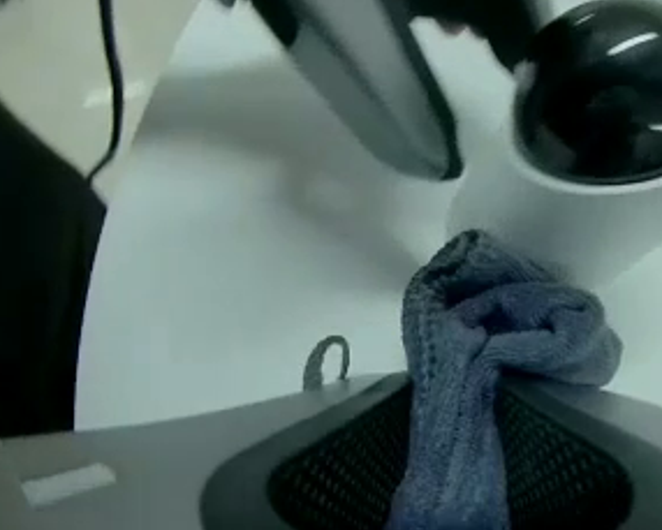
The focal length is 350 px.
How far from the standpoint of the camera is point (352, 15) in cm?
6.9

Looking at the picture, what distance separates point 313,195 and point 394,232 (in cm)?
4.1

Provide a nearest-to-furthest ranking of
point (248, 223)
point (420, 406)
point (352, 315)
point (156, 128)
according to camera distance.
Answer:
point (420, 406) < point (352, 315) < point (248, 223) < point (156, 128)

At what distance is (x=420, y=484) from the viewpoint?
3.81 inches

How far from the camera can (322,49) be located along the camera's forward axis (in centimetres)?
7.5

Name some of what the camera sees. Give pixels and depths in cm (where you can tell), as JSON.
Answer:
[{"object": "bunched blue cloth", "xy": [461, 433], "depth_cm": 9.7}, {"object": "dome", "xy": [623, 93]}]

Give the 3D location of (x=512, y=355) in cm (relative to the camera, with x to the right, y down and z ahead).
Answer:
(5.2, 2.9, 9.5)

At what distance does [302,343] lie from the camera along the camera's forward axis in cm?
13.6

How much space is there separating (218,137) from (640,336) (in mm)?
230

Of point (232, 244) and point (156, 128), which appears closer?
point (232, 244)

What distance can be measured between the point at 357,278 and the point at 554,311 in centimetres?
7.6

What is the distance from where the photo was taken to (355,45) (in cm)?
7.1

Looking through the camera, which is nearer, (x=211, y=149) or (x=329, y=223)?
(x=329, y=223)

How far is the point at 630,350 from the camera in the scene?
0.389 feet

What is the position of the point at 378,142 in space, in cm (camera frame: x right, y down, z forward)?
(1.1, -3.2, 8.9)

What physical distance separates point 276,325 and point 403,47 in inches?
4.16

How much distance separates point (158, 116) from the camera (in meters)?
0.192

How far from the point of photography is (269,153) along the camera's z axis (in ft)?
0.567
